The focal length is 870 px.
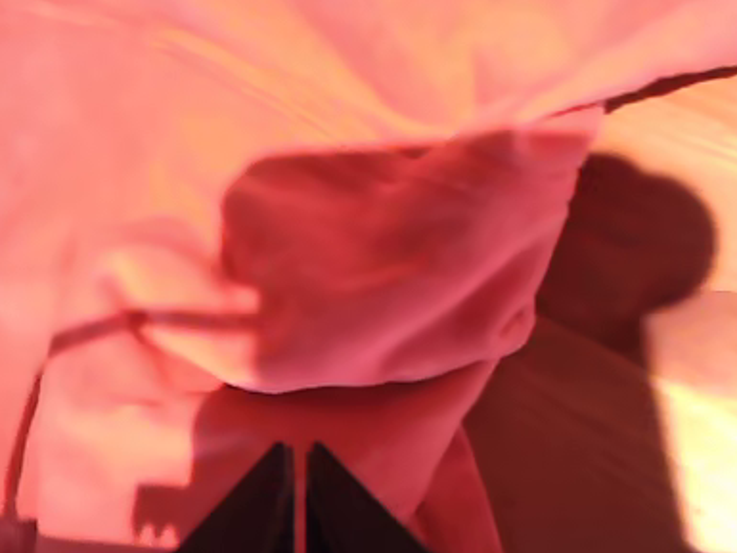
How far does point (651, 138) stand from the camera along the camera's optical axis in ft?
0.571

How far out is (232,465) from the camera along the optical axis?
0.170 m

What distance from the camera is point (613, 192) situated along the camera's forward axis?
0.175 meters

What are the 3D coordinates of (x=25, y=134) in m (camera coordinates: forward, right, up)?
(0.193, -0.078, 0.033)

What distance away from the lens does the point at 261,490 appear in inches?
4.31

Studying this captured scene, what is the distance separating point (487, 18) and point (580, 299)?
0.058 m

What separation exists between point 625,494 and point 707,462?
0.015 meters

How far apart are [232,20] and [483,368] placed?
9.1 centimetres

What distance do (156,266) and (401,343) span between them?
0.056 m

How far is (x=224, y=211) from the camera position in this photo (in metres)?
0.179

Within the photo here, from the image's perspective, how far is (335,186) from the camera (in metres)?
0.172

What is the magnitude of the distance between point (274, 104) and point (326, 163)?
0.062 feet

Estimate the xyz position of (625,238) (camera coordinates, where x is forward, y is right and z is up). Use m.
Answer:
(0.173, 0.049, 0.007)

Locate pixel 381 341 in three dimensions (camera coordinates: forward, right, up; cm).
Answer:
(16.0, 0.2, -1.2)

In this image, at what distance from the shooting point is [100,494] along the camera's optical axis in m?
0.175

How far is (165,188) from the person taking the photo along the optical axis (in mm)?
186

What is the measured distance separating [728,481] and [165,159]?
0.127 m

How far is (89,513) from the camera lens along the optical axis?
0.175 m
